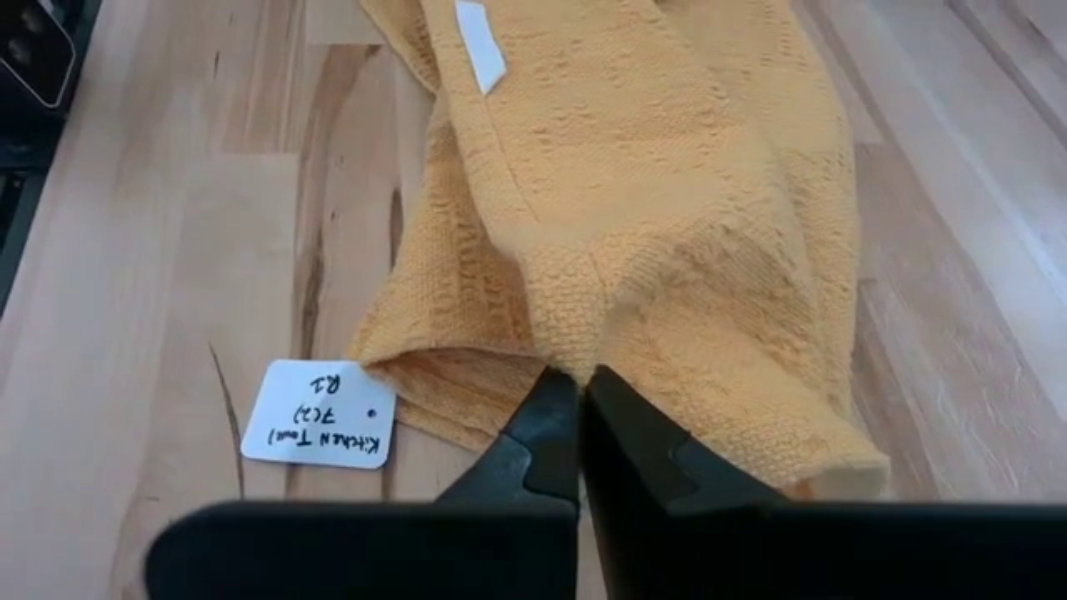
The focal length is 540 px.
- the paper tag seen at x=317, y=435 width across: 0.050 m.
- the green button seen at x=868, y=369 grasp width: Green button not visible.
